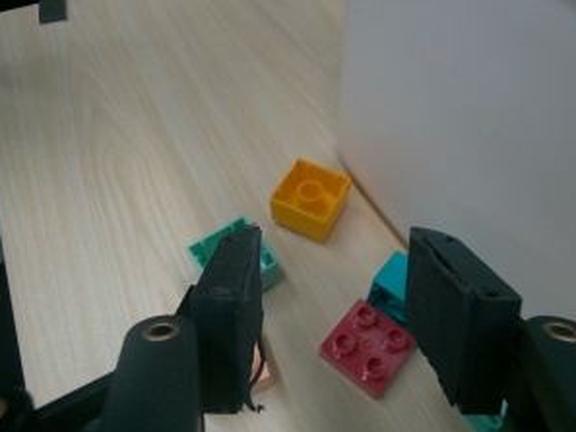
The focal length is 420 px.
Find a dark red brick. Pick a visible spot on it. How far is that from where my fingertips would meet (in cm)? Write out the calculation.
Where the fingertips would meet: at (331, 256), depth ~ 11.2 cm
Dark red brick: at (367, 347), depth ~ 18.3 cm
Ahead = object depth - fingertip depth = 18.3 - 11.2 = 7.1 cm
Right of the fingertips ~ 2.1 cm
Down from the fingertips ~ 4.4 cm
Total distance = sqrt(ahead**2 + right**2 + down**2) = sqrt(7.1**2 + 2.1**2 + 4.4**2) = 8.6 cm
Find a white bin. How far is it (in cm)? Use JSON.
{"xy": [545, 175], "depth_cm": 11.7}
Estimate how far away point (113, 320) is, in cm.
20.1
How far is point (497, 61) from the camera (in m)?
0.113
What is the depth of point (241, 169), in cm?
25.2
